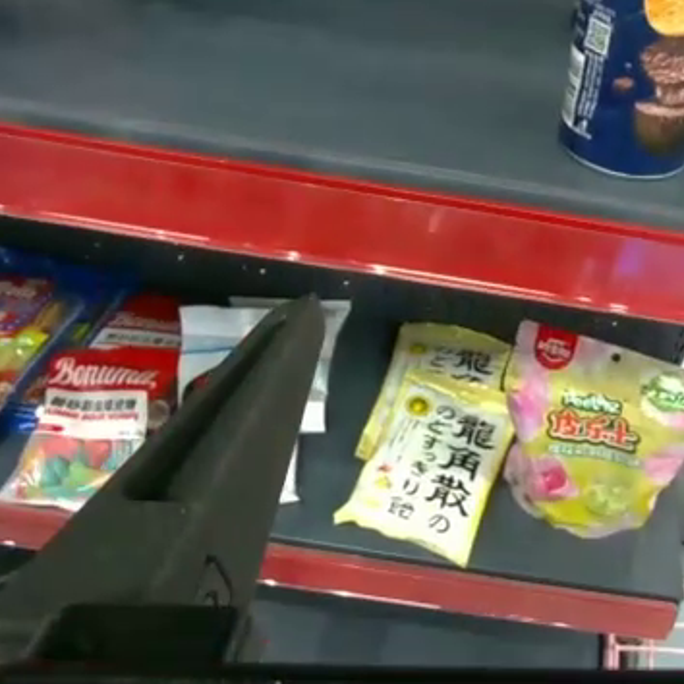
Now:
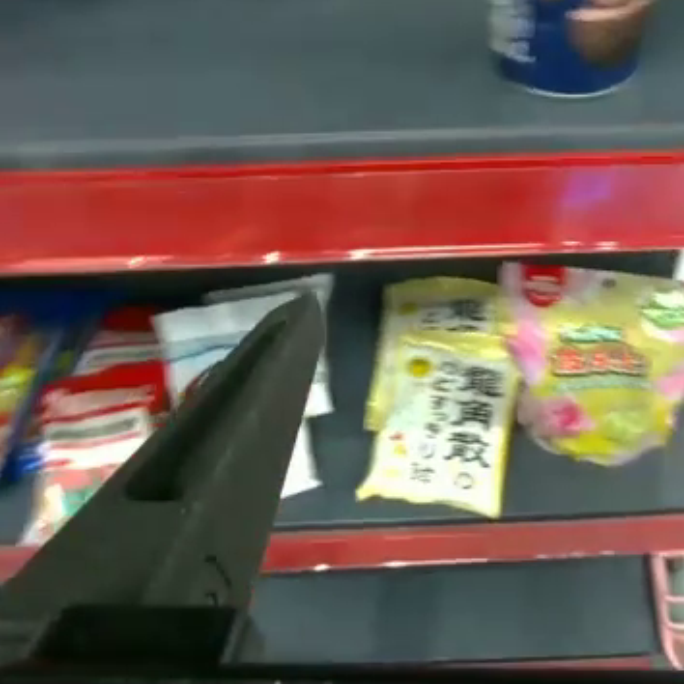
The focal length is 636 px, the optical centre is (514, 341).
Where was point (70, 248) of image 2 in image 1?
[146, 218]
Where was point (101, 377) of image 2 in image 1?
[111, 355]
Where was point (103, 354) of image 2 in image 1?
[118, 334]
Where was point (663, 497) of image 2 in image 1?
[631, 580]
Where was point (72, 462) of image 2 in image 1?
[65, 430]
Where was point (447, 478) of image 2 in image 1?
[424, 518]
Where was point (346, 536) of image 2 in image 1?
[313, 557]
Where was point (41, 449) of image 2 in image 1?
[38, 411]
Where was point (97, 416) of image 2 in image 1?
[98, 390]
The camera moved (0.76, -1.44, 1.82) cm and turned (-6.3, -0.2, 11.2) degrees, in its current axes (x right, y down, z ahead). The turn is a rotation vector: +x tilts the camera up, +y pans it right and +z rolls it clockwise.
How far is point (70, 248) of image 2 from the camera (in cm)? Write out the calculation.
Same point in image 1: (146, 218)
Lens distortion: small
Without the rotation = (146, 218) rotated by (6.3, 0.2, -11.2) degrees = (117, 221)
Shift in x = 117 - 70 = 47 px
Pixels from centre = 117 - 514 = -397 px
Depth = (focal length * move right - pixels from centre * move ahead) / shift = (636 * 0.76 - (-397) * 1.82) / 47 = (483.36 - (-722.54)) / 47 = 1205.9 / 47 = 25.7 cm
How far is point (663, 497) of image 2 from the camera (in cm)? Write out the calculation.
Same point in image 1: (631, 580)
Lens distortion: small
Without the rotation = (631, 580) rotated by (6.3, 0.2, -11.2) degrees = (666, 477)
Shift in y = 477 - 497 = -20 px
Pixels from centre = 477 - 341 = 136 px
Depth = (focal length * move down - pixels from centre * move ahead) / shift = (636 * (-1.44) - 136 * 1.82) / (-20) = (-915.84 - 247.52) / (-20) = -1163.36 / (-20) = 58.2 cm
